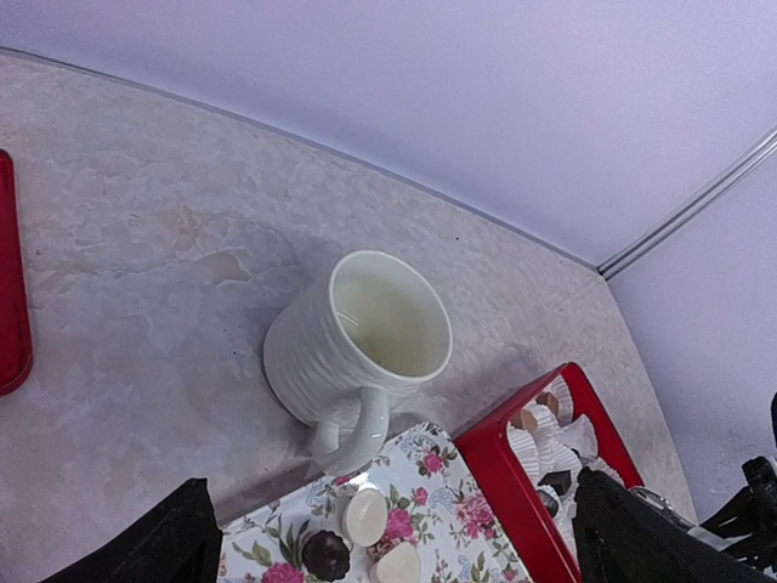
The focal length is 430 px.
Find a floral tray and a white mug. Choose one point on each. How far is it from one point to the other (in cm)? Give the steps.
Floral tray: pixel (441, 513), depth ≈ 28.6 cm
White mug: pixel (366, 334), depth ≈ 30.8 cm
Difference across the image ≈ 14.3 cm
Depth difference = 30.8 - 28.6 = 2.2 cm
Total distance = sqrt(difference across the image^2 + depth difference^2) = sqrt(14.3^2 + 2.2^2) = 14.5 cm
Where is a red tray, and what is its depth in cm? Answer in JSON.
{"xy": [505, 485], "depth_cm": 28.8}
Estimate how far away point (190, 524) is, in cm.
8.0
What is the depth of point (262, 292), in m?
0.307
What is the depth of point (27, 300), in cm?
19.0
